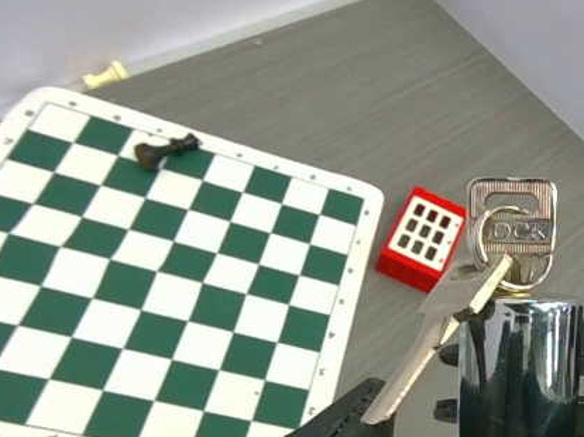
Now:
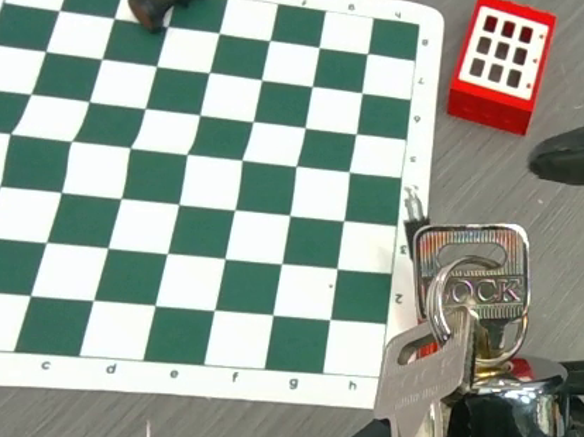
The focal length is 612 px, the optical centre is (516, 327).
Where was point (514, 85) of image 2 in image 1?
[430, 258]
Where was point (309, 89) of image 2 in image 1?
[267, 234]
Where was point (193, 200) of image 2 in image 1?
[154, 308]
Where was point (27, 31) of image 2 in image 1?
[42, 154]
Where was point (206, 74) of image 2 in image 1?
[185, 209]
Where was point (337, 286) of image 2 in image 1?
[262, 394]
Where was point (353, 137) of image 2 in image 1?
[296, 277]
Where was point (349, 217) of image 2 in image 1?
[282, 340]
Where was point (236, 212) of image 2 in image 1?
[188, 322]
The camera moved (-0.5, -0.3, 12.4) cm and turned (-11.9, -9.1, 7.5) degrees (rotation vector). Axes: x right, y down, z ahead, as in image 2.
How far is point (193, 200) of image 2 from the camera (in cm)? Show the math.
Same point in image 1: (154, 308)
Lens distortion: small
With the camera's turn undone = (154, 308) rotated by (11.9, 9.1, -7.5) degrees = (262, 224)
Parallax in x = 262 - 193 = 69 px
Pixels from centre = 262 - 516 = -254 px
Depth = (focal length × move right - pixels from centre × move ahead) / parallax = (612 × (-0.5) - (-254) × 12.4) / 69 = (-306 - (-3149.6)) / 69 = 2843.6 / 69 = 41.2 cm
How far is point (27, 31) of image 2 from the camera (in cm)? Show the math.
Same point in image 1: (42, 154)
Lens distortion: too large to triangulate
Estimated depth ≈ 43.6 cm
